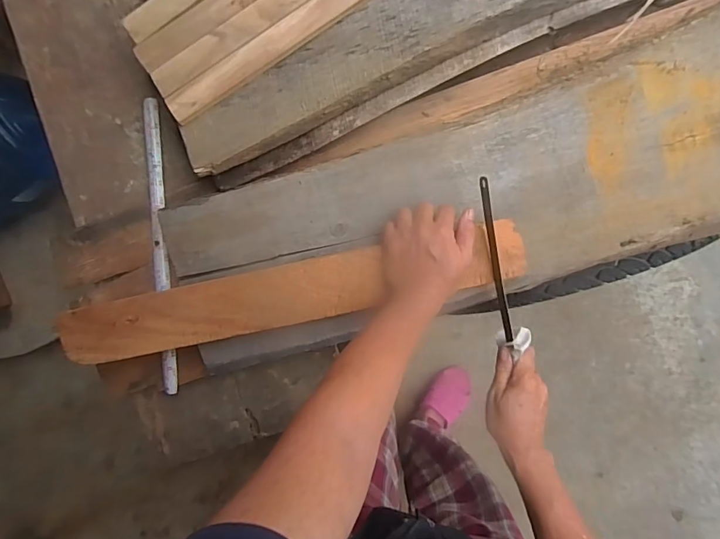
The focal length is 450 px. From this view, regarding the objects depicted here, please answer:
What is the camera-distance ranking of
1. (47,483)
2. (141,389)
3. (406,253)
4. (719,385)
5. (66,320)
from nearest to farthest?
1. (406,253)
2. (66,320)
3. (141,389)
4. (719,385)
5. (47,483)

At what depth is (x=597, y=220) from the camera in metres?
0.533

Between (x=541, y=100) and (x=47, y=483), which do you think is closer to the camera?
(x=541, y=100)

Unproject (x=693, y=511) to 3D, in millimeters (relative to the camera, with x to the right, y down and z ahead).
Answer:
(879, 638, 1184)

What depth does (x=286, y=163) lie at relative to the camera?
56.5 centimetres

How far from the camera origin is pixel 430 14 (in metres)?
0.530

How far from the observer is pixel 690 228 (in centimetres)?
53.2

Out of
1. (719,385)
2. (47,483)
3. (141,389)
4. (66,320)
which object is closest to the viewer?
(66,320)

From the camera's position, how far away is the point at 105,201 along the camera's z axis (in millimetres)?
618

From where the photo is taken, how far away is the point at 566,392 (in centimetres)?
119.8

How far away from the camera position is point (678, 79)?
52.0cm

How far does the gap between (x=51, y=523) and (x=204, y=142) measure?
1.639m

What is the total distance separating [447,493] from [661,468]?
72.1cm

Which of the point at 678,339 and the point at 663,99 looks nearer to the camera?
the point at 663,99

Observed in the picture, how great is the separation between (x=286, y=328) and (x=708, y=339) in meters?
1.147

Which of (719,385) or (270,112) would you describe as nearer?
(270,112)

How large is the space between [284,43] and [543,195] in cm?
35.8

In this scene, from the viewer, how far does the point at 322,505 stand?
261 millimetres

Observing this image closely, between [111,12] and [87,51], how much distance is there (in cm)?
6.3

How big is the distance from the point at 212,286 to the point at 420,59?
367mm

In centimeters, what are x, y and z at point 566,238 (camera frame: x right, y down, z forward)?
(24.7, -3.8, 53.9)

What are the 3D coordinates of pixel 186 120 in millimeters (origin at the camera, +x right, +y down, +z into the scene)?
(-206, -177, 533)

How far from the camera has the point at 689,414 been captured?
117.3cm
